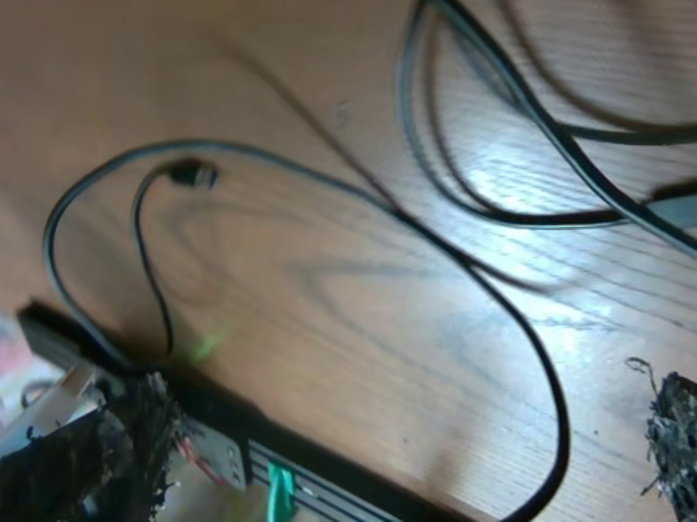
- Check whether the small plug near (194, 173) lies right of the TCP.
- no
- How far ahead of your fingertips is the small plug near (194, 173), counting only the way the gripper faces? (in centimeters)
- 22.1cm
